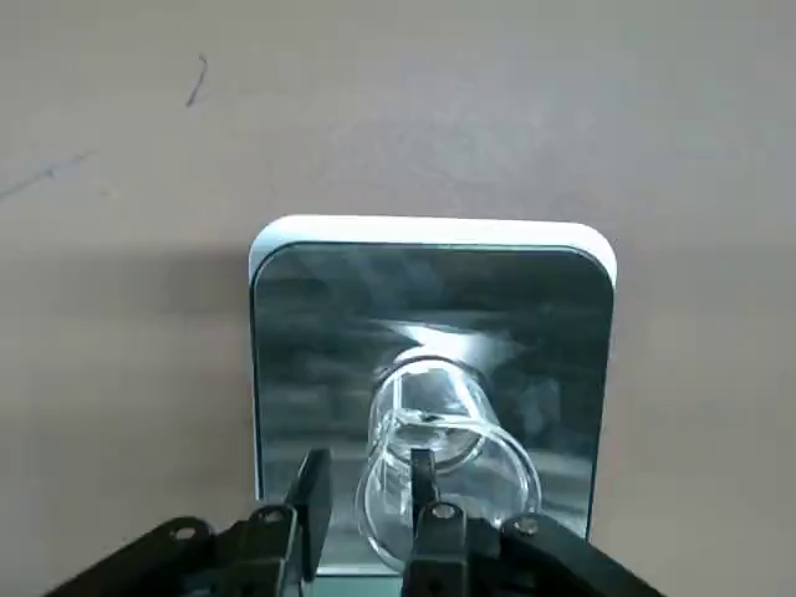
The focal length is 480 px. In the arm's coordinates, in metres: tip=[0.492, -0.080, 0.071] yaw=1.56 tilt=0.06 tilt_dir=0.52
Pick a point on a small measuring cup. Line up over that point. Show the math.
Small measuring cup: at (437, 435)
Where the gripper would land: (373, 457)
Error right in the picture: about 0.022 m
Error up in the picture: about 0.005 m
Picture right, in the arm's axes = (cos(yaw), sin(yaw)) = (cos(1.56), sin(1.56)) = (0.011, 1.000)
Picture up, in the arm's axes = (-sin(yaw), cos(yaw)) = (-1.000, 0.011)
Move = error right * picture right + error up * picture up = 0.022 * (0.011, 1.000) + 0.005 * (-1.000, 0.011) = (-0.005, 0.022) m
Goal = tip + move = (0.492, -0.080) + (-0.005, 0.022) = (0.487, -0.058) m
Distance to move = sqrt((-0.005)^2 + 0.022^2) = 0.023 m
Lined up to begin with (within 0.02 m)? 0.023 >= 0.02, so no
